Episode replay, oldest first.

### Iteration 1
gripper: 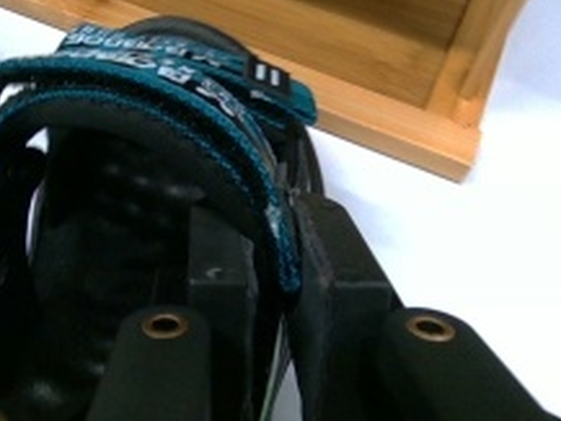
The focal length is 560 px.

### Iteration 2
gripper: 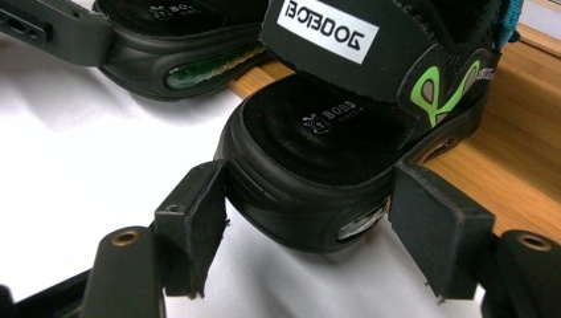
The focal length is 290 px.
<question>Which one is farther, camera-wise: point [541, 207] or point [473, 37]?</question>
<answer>Point [541, 207].</answer>
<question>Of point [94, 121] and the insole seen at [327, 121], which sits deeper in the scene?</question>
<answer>Point [94, 121].</answer>
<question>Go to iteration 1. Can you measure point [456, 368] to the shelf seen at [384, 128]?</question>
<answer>Around 14.7 centimetres.</answer>
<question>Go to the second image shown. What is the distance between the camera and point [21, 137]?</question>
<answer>Around 15.0 centimetres.</answer>
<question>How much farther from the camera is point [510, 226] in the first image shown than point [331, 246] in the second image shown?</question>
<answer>10.7 centimetres.</answer>
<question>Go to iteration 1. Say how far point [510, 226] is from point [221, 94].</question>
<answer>Around 13.1 centimetres.</answer>
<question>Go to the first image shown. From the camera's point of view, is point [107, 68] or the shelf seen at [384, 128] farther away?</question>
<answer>The shelf seen at [384, 128].</answer>
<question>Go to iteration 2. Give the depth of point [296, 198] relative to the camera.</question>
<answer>Around 8.2 centimetres.</answer>
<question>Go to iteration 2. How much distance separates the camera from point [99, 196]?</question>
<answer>Around 13.4 centimetres.</answer>
